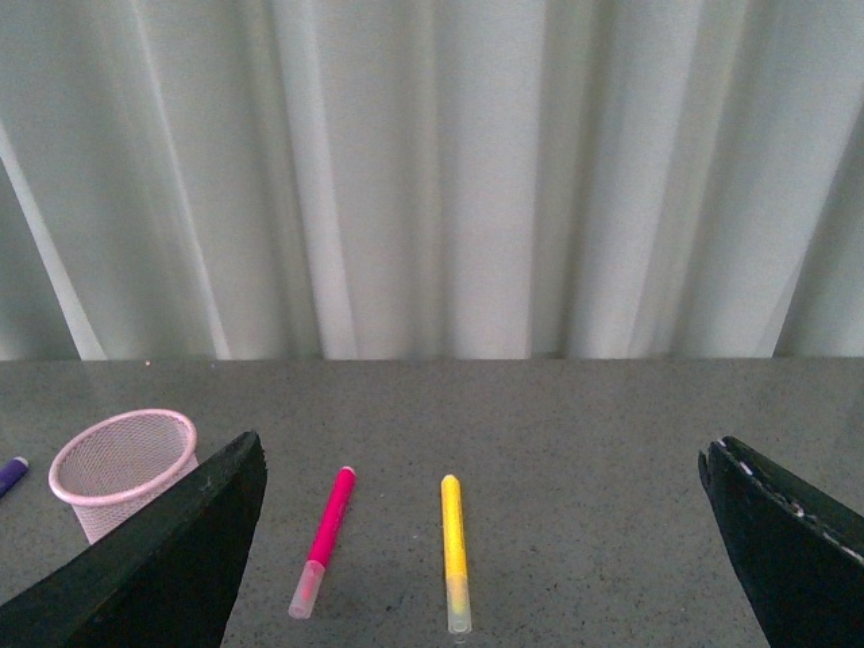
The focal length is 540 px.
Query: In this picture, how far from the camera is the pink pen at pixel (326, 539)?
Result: Roughly 40.6 cm from the viewpoint.
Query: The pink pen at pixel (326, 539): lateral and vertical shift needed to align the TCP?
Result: Needs 8.9 cm left and 27.1 cm down to point at the pink pen at pixel (326, 539).
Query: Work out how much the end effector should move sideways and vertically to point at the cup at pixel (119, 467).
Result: 23.2 cm left and 20.5 cm down, roughly.
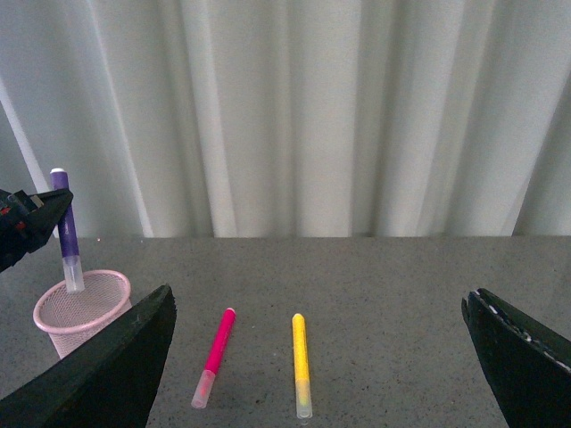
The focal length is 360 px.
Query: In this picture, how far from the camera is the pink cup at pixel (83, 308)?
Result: Roughly 37.7 cm from the viewpoint.
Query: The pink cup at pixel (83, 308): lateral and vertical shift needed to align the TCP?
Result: Needs 22.5 cm left and 20.2 cm down to point at the pink cup at pixel (83, 308).
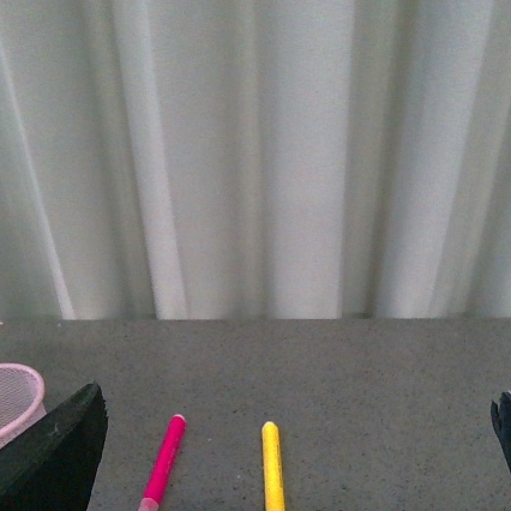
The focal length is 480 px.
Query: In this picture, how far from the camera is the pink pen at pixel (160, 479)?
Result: Roughly 40.6 cm from the viewpoint.
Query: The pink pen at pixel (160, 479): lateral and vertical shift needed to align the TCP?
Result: Needs 8.9 cm left and 27.1 cm down to point at the pink pen at pixel (160, 479).
